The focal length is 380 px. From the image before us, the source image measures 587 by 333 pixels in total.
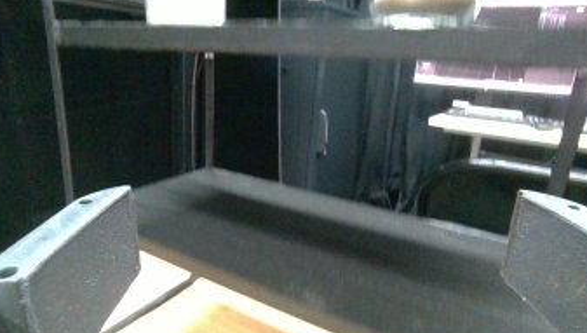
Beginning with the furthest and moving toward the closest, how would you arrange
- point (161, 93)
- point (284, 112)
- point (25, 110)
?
point (284, 112), point (161, 93), point (25, 110)

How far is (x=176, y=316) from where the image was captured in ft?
1.025

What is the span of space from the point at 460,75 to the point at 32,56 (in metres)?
1.722

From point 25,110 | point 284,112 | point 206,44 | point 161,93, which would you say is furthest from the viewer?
point 284,112

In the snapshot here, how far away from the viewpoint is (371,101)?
232.0 centimetres

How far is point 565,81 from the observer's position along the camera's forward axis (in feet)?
5.428

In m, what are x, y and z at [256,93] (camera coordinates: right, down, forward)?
(-0.159, -0.316, 1.643)

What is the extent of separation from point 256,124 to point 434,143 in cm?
104.0

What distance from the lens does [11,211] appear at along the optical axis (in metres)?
0.994

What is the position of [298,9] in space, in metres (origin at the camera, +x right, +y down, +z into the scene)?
(0.023, -0.721, 1.750)

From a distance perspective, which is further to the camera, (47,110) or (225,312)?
(47,110)

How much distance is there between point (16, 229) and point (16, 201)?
79 millimetres

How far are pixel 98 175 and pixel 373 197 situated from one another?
5.259 feet

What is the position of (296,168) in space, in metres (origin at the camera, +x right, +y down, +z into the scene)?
(0.017, 0.009, 1.902)

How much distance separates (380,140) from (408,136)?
0.594 ft

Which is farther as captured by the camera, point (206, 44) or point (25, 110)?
point (25, 110)

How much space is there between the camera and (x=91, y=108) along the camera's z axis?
1172 mm

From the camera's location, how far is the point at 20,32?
964mm

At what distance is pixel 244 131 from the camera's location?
1640 millimetres

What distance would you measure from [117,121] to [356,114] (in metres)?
1.393

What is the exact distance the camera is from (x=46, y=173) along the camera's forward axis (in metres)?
1.063

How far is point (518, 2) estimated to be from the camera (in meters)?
1.704

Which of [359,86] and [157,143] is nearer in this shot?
[157,143]
